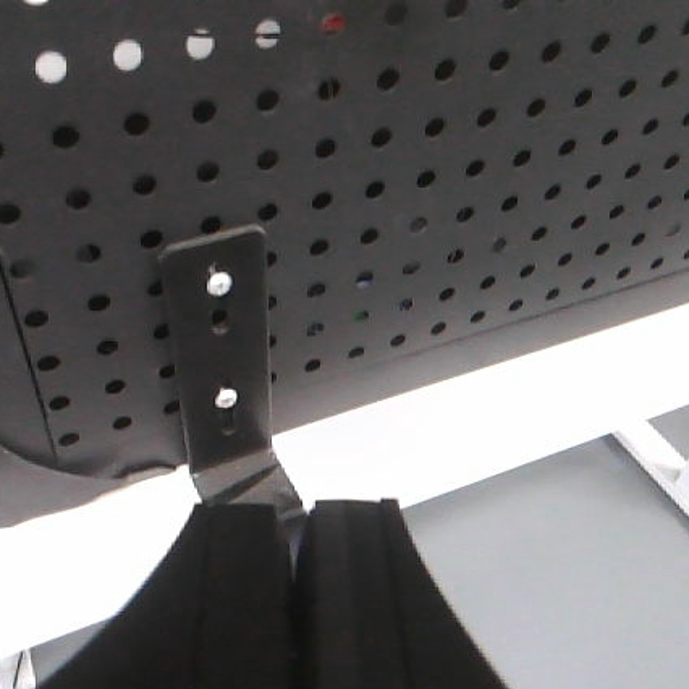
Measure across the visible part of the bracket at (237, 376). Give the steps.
True size ≈ 2.9 cm
Edges: (178, 385), (270, 372)
Size in pixels = sqrt((270 - 178)^2 + (385 - 372)^2) = 93 px
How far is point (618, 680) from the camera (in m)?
1.101
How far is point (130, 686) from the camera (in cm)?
7.1
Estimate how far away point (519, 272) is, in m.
0.273
